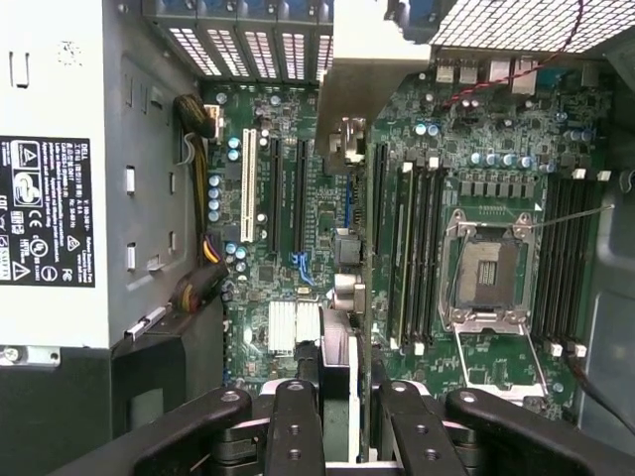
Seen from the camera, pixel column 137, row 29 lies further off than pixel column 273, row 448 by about 11 centimeters.
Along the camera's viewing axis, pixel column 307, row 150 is 30 centimeters out.
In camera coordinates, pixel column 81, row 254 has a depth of 17 centimeters.
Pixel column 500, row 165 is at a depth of 31 centimeters.
